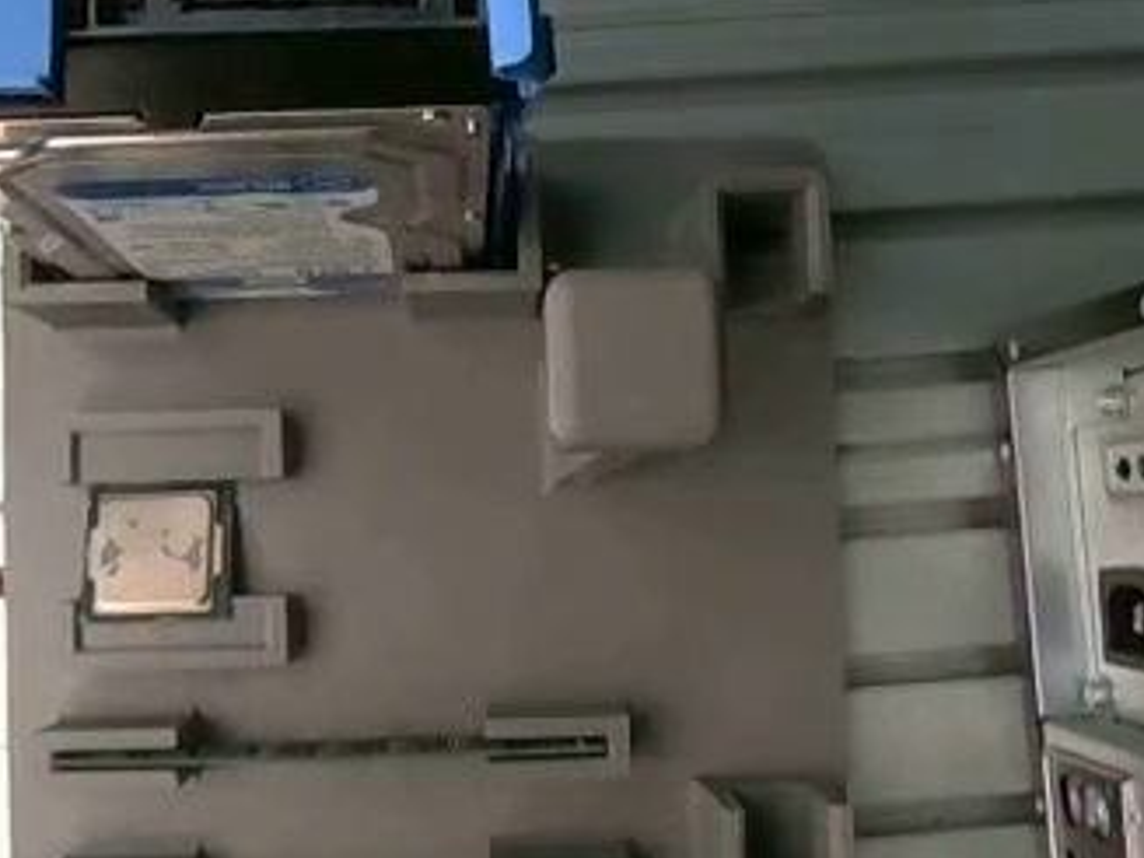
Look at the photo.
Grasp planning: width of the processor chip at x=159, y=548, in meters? The processor chip at x=159, y=548 measures 0.035 meters across.
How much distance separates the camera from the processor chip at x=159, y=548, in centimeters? From the lens, the processor chip at x=159, y=548 is about 35.3 centimeters away.
